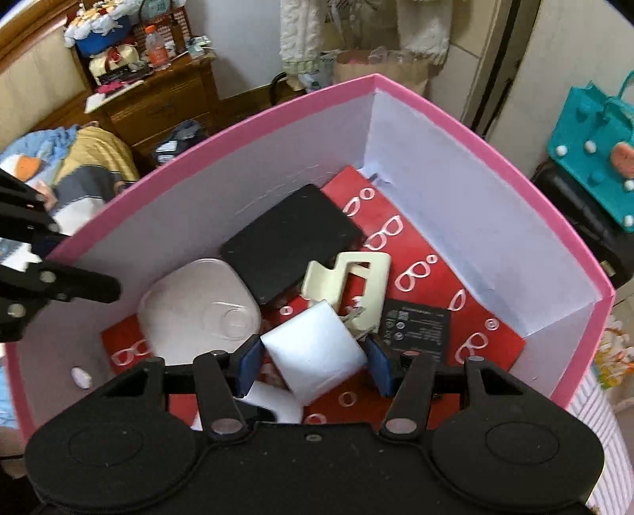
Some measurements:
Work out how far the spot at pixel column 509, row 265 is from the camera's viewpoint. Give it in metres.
0.166m
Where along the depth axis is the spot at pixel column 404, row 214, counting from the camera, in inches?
8.8in
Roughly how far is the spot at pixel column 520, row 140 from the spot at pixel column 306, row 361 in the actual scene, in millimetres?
950mm
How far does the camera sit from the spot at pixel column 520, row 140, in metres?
0.670m
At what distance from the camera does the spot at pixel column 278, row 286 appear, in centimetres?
19.0cm
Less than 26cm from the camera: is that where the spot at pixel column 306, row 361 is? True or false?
true
